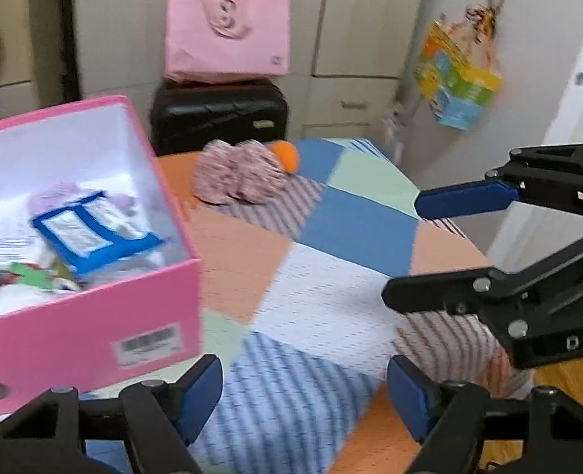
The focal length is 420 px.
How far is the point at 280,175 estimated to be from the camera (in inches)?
19.30

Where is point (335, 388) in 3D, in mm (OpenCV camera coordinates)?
(35, 120, 314)

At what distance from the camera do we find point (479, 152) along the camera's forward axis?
1052 mm

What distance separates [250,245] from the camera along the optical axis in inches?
16.81

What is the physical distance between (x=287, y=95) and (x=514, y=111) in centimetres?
69.1

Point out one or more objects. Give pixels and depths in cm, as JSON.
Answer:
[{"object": "patchwork cloth", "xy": [330, 279], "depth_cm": 40.5}]

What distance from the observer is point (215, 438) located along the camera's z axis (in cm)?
26.9

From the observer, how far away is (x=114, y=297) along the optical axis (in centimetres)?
23.1

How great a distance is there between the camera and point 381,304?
38.9 cm

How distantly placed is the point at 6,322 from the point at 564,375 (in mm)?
1403

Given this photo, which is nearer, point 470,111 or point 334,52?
point 470,111

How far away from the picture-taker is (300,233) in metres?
0.45

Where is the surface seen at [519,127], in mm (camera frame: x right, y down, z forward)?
(560, -280, 896)

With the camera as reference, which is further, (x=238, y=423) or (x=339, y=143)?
(x=339, y=143)

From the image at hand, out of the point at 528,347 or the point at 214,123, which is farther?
the point at 214,123

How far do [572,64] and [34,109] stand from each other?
1.47 meters

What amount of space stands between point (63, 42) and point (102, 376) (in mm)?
1263

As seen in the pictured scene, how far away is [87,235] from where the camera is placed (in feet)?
1.04
